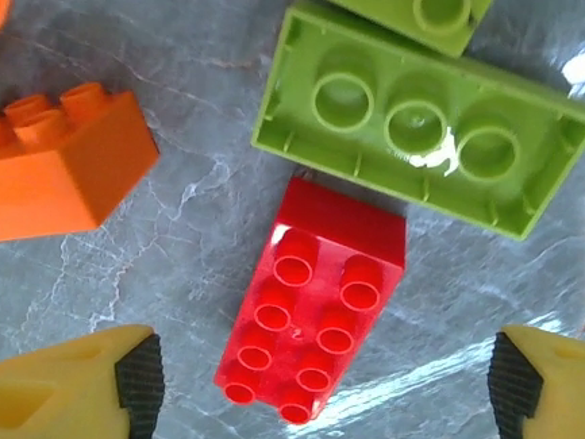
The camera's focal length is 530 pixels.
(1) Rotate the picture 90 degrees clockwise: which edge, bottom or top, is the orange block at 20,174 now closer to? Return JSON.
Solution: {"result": "top"}
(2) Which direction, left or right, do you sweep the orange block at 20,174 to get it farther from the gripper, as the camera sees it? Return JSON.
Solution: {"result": "left"}
